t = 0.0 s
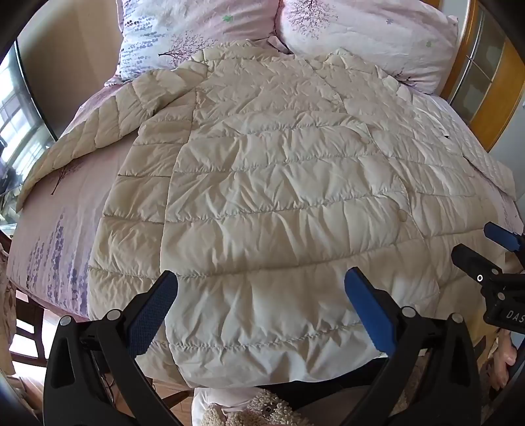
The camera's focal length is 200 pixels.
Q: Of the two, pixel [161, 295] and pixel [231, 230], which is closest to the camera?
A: pixel [161, 295]
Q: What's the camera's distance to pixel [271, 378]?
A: roughly 0.091 m
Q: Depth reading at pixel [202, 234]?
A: roughly 0.137 m
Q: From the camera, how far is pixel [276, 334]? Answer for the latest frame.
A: roughly 0.101 m
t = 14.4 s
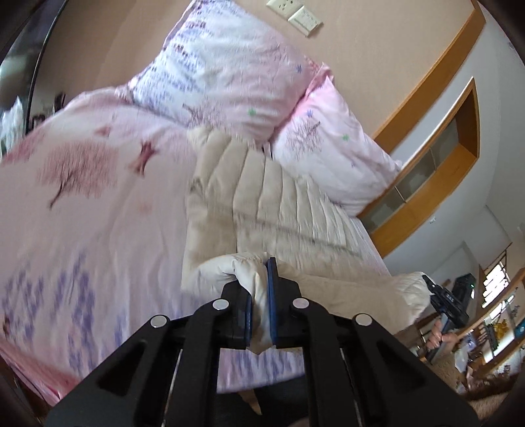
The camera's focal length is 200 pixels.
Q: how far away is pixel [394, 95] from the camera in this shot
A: roughly 0.595 m
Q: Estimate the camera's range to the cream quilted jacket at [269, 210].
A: roughly 0.352 m
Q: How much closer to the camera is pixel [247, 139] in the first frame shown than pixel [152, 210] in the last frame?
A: 0.038 m
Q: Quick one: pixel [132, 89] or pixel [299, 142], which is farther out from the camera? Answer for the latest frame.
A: pixel [299, 142]
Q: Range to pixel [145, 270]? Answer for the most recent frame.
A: roughly 0.167 m
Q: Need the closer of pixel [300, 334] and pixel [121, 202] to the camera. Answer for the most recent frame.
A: pixel [300, 334]
